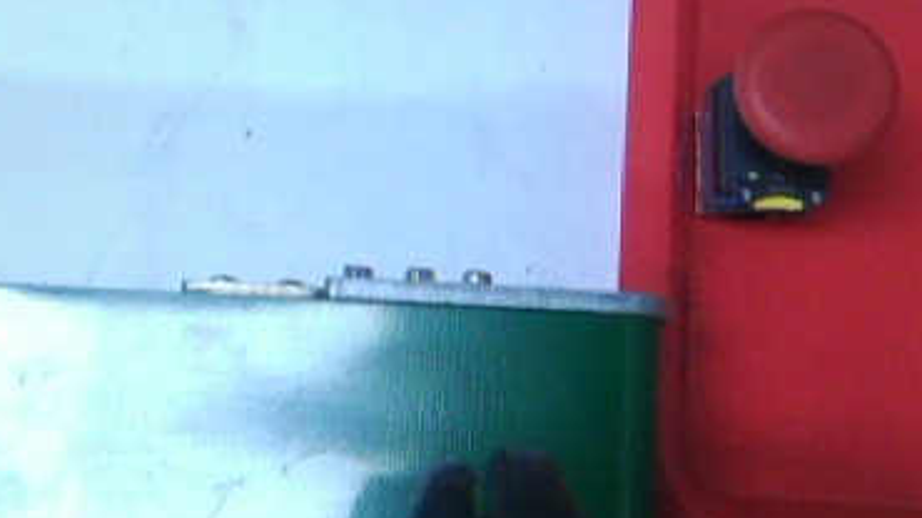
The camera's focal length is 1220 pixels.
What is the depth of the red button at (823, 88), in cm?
27.9
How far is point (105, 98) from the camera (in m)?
0.360
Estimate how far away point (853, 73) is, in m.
0.286
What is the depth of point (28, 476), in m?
0.267
